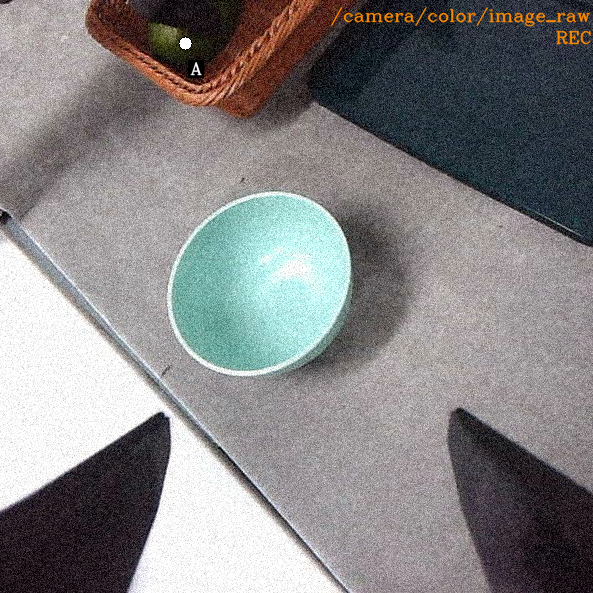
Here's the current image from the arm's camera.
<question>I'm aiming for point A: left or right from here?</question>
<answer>left</answer>
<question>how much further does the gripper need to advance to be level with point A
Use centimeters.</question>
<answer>40.1</answer>
